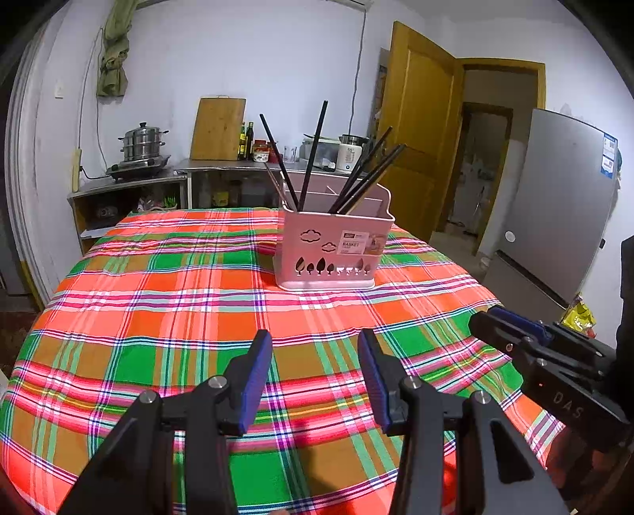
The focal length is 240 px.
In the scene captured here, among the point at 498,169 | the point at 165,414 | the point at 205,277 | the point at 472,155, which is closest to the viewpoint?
the point at 165,414

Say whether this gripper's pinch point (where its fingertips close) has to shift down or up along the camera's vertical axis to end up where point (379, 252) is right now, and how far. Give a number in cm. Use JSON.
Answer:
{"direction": "up", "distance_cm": 6.2}

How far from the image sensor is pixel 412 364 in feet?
0.755

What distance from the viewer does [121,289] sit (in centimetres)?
25.0

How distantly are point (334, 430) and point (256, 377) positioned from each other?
4.76 inches

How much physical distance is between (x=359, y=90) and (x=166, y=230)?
1776 millimetres

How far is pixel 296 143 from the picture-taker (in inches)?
60.76

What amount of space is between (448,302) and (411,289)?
0.209 ft

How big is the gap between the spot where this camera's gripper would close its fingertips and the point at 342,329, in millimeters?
144

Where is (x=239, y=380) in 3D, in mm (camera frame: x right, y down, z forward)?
(-26, 39, 79)

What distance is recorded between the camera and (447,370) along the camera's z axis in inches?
8.76

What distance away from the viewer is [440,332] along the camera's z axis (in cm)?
27.5

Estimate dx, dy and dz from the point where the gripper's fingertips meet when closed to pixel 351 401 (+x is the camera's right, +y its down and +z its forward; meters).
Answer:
(0.034, 0.077, 0.059)

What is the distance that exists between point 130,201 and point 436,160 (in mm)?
2143

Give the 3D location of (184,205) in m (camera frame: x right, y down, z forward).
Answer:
(-0.659, -0.341, 1.095)

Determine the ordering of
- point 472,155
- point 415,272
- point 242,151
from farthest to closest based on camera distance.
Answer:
1. point 472,155
2. point 242,151
3. point 415,272

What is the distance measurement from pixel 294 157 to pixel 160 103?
3.395 feet

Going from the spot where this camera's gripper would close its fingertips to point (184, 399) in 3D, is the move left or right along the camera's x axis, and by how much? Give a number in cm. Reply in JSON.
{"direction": "left", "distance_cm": 4.5}

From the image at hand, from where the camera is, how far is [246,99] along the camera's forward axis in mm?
1261

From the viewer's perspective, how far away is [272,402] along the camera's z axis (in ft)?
0.591

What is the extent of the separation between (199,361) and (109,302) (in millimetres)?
159

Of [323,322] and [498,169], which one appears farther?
[498,169]

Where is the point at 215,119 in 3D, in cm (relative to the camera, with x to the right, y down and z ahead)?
(-61.9, -96.7, 123.5)

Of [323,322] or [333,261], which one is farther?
[333,261]

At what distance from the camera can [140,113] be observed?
3.343 ft

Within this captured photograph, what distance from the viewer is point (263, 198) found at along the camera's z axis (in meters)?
1.553

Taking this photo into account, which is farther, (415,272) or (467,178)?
(467,178)
